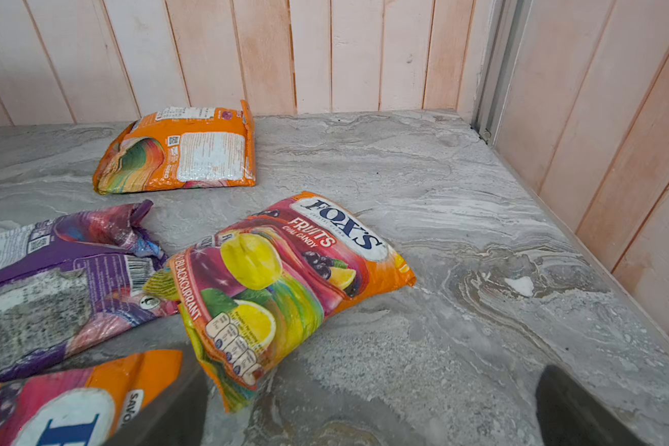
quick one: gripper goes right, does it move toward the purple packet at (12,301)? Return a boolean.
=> False
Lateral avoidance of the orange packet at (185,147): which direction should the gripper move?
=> right
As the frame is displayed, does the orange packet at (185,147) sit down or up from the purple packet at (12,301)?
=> up
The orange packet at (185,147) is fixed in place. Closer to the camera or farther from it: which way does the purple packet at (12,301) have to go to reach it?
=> farther
